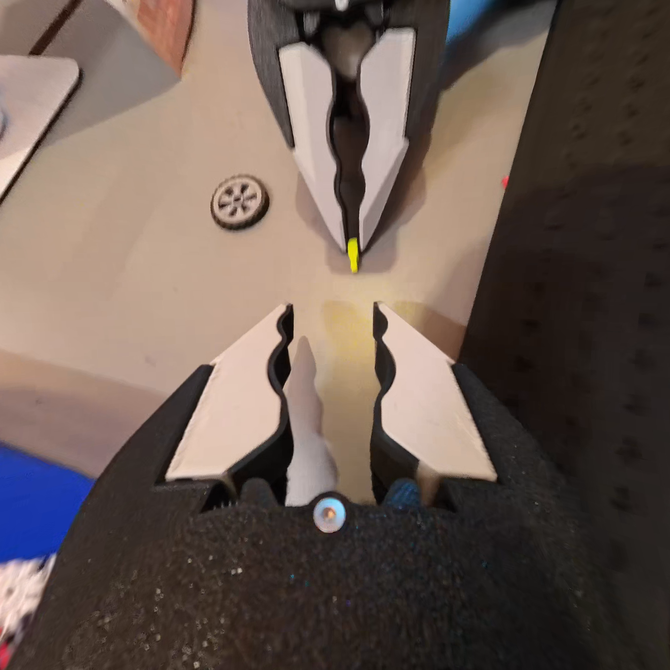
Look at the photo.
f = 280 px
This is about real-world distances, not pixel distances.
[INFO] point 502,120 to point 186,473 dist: 27.7 cm
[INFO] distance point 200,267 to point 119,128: 18.1 cm
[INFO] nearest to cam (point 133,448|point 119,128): point 133,448
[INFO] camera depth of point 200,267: 20.8 cm
